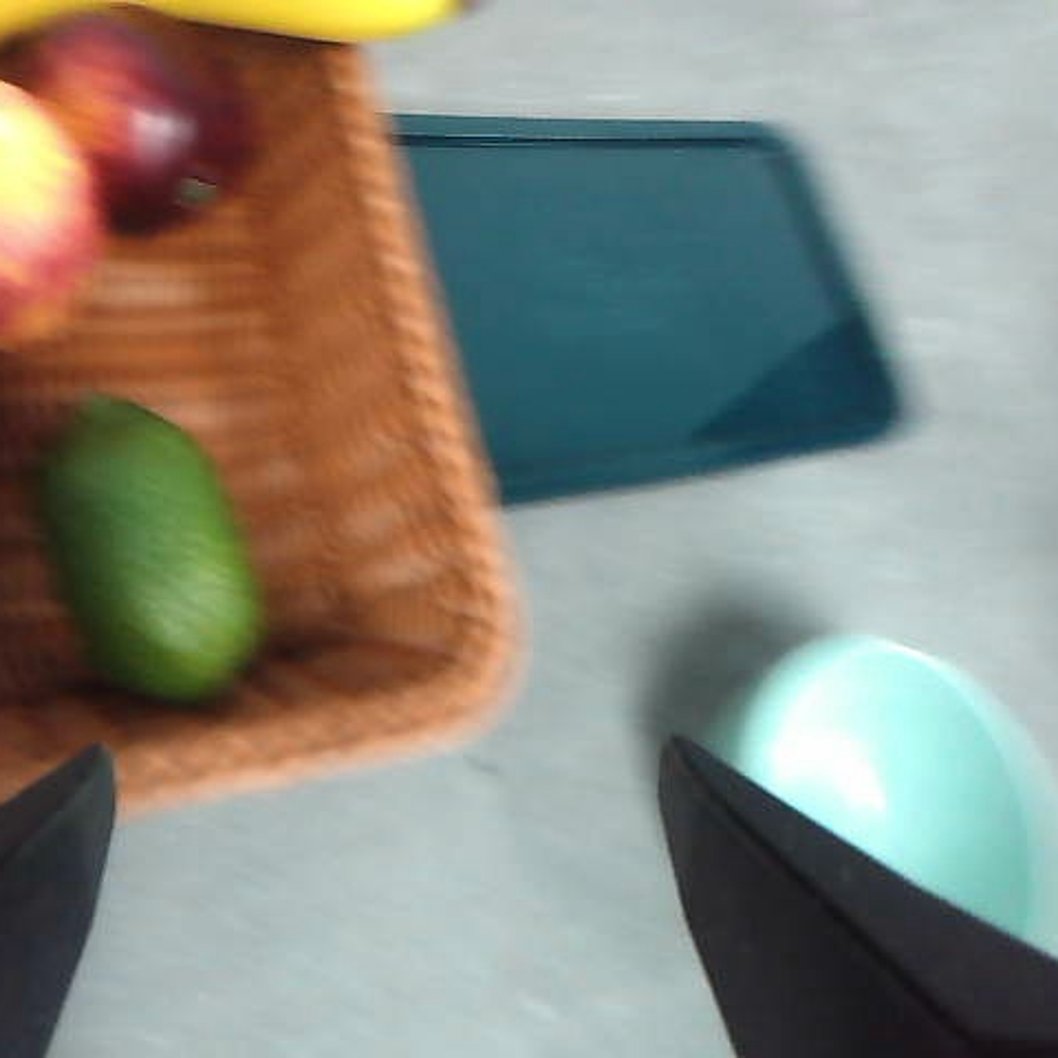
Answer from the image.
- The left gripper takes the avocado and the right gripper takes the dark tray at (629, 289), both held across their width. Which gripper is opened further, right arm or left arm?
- right arm
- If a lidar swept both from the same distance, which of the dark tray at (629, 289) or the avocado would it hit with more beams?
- the dark tray
